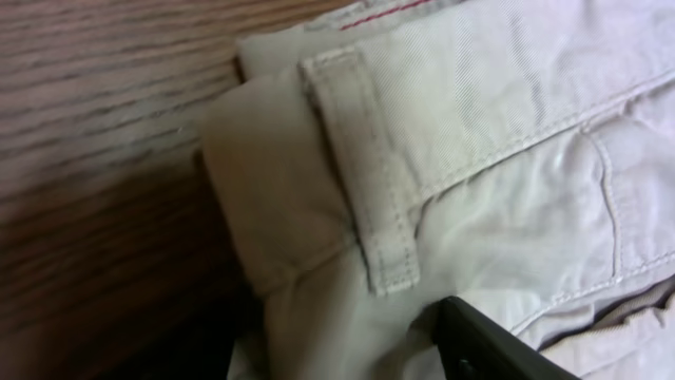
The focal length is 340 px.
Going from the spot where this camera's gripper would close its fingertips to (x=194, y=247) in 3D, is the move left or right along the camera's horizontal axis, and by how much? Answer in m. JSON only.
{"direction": "left", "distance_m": 0.039}

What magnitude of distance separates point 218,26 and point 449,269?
9.4cm

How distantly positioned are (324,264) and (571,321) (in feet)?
0.31

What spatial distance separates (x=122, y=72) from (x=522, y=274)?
12.6 centimetres

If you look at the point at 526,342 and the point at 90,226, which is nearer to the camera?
the point at 90,226

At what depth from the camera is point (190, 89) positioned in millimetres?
95

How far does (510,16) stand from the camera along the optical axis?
0.10 m

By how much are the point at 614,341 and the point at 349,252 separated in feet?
0.36

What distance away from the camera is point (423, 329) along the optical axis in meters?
0.09

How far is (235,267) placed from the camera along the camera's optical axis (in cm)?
10.0

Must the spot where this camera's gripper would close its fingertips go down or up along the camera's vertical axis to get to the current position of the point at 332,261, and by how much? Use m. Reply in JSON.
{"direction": "up", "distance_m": 0.018}

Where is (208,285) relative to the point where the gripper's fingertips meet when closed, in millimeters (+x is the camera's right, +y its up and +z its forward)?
(-35, 7, 2)

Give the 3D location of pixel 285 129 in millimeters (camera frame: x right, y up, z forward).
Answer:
(-11, 14, 78)

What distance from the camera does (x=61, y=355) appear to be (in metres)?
0.08

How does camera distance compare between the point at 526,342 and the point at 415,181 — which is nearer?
the point at 415,181

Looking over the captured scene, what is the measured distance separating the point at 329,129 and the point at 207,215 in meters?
0.04

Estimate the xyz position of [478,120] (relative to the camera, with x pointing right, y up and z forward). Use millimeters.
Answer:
(40, 19, 95)

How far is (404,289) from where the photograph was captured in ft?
0.29

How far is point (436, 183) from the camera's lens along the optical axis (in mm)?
88

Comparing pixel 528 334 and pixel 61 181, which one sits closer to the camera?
pixel 61 181

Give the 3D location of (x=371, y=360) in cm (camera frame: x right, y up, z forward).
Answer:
(1.0, -4.5, 9.0)

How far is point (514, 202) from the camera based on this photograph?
3.89 inches

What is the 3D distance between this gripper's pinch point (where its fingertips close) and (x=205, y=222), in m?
0.04

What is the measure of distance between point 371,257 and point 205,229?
0.157 feet

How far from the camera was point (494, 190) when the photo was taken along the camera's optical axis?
0.10 m
